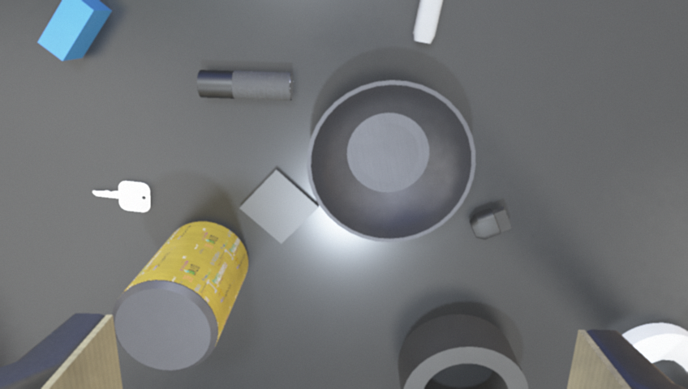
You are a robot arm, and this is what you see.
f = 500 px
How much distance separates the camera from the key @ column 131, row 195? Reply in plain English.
About 42.2 centimeters from the camera.
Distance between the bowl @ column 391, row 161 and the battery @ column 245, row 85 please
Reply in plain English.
Straight line: 13.0 centimeters.
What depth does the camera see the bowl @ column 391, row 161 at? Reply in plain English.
Looks like 40.5 centimeters.
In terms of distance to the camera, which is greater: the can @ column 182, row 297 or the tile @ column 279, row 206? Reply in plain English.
It's the tile.
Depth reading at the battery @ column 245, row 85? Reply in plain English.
Depth: 37.1 centimeters.
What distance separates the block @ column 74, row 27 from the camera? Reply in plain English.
That's 35.3 centimeters.
